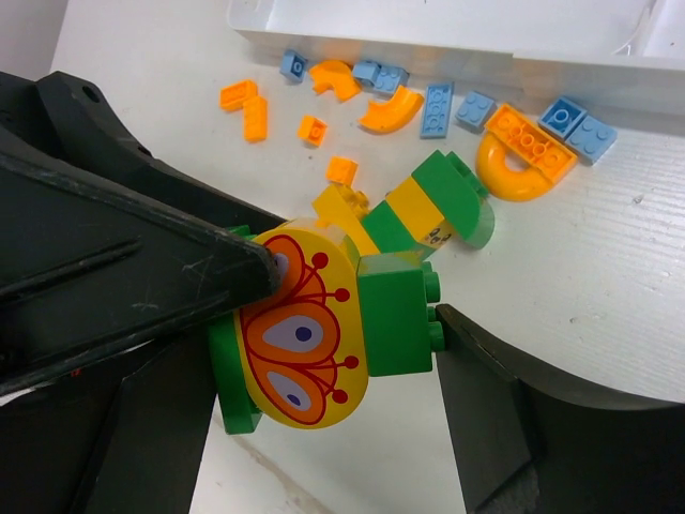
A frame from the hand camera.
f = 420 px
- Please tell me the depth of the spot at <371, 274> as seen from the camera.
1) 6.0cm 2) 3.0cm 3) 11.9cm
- 3
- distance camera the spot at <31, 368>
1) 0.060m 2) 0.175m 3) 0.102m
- 3
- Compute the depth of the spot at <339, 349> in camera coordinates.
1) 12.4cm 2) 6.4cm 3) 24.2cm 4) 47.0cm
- 1
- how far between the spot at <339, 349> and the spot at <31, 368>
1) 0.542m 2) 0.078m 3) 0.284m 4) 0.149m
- 2
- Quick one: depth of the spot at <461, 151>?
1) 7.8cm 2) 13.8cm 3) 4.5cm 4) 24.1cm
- 4
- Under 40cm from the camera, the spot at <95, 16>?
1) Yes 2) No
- 2
